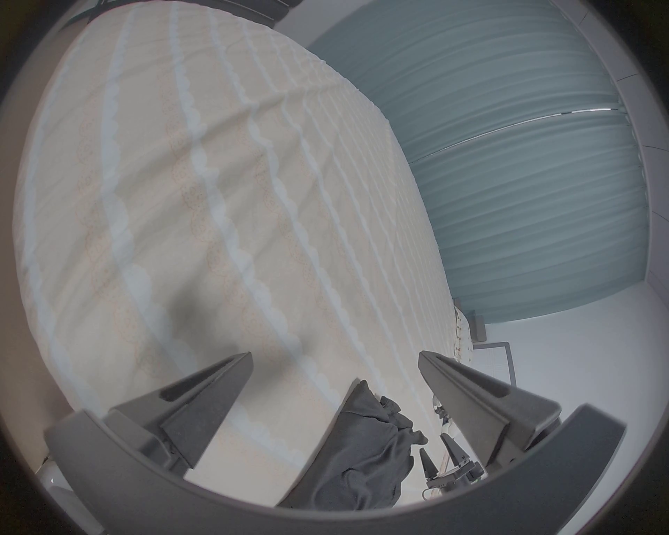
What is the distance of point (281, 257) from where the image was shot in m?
0.171

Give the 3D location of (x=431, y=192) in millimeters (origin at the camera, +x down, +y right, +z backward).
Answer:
(-617, 801, -1310)

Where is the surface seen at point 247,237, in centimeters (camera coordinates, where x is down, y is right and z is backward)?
(-2.6, -7.4, -14.6)

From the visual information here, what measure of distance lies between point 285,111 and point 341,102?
1.032 ft

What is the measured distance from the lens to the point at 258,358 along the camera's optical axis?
0.130 m

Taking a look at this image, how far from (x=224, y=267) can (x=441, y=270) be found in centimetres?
125.6

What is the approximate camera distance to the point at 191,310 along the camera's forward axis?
3.97 inches

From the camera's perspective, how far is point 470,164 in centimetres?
105.3

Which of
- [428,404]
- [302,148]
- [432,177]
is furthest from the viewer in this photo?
[432,177]

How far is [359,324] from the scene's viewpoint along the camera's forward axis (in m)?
0.244

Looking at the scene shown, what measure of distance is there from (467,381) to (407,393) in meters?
0.390

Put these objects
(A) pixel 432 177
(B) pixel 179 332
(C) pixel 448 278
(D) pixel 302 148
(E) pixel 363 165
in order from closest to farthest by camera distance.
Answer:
(B) pixel 179 332 → (D) pixel 302 148 → (E) pixel 363 165 → (A) pixel 432 177 → (C) pixel 448 278

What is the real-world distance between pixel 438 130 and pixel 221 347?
1.707 m

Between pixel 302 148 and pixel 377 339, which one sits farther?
pixel 377 339

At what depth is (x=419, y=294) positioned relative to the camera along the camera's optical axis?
0.517m

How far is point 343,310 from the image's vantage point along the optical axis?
0.224 m

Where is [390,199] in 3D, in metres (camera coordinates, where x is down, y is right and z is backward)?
(-0.189, 0.157, -0.474)

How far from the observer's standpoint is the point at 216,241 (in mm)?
123

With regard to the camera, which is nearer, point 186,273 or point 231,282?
point 186,273

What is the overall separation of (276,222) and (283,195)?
3.6 cm

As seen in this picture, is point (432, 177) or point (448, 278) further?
point (448, 278)

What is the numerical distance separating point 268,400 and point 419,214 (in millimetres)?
939

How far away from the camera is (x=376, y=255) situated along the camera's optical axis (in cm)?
32.9
